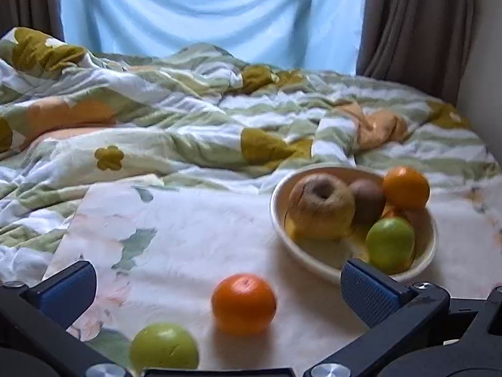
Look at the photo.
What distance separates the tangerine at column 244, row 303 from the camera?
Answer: About 29.7 cm
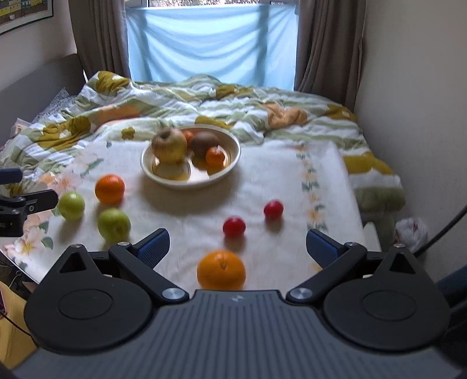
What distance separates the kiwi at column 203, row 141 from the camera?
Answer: About 41.9 cm
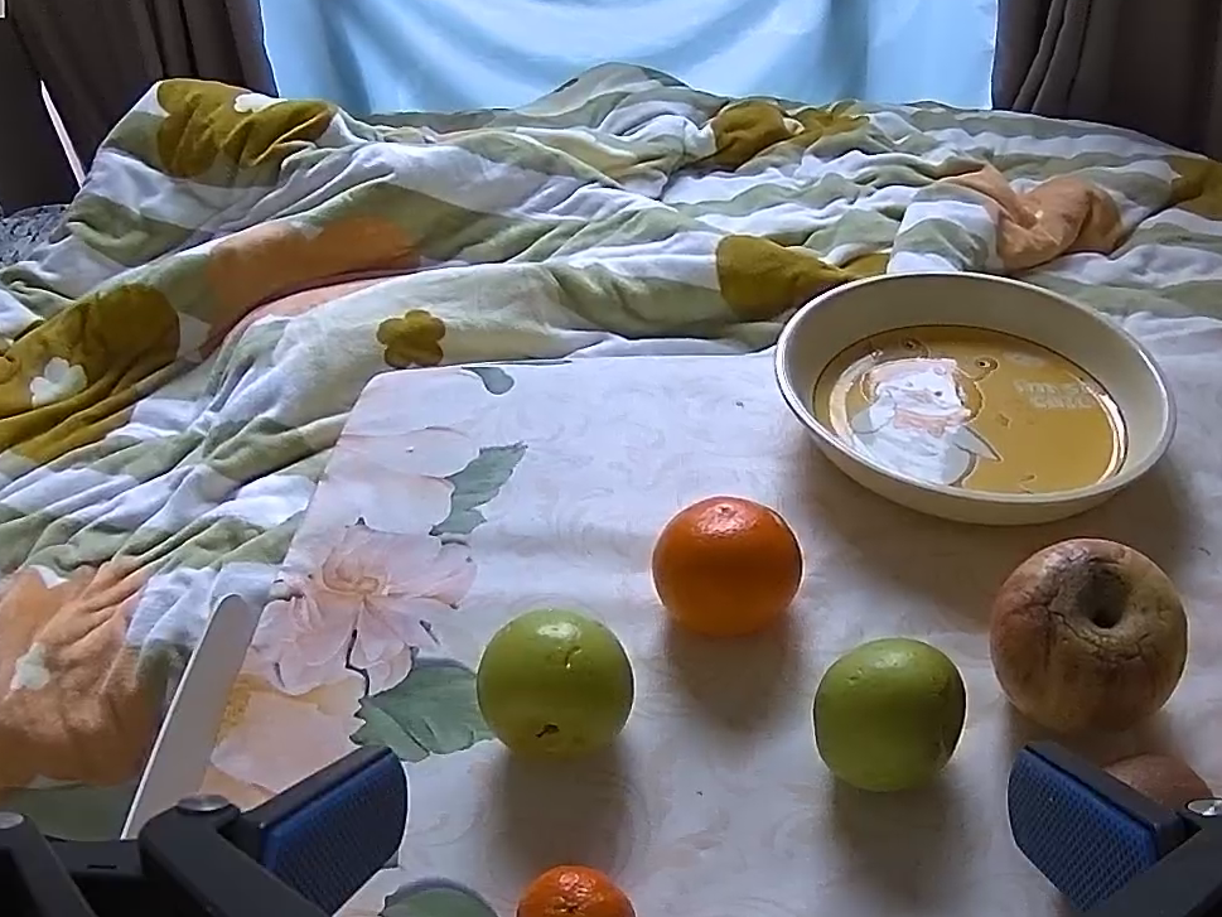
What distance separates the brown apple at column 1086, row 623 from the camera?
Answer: About 29.2 cm
